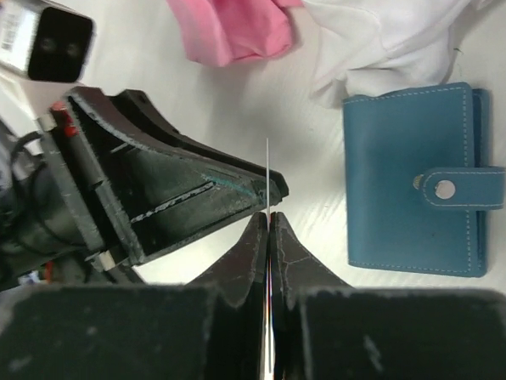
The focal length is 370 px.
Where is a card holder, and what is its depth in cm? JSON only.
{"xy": [425, 184], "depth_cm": 18.4}
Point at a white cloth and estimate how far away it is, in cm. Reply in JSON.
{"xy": [385, 14], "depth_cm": 19.6}
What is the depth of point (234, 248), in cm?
10.3
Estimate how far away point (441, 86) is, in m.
0.19
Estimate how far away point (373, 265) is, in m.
0.22
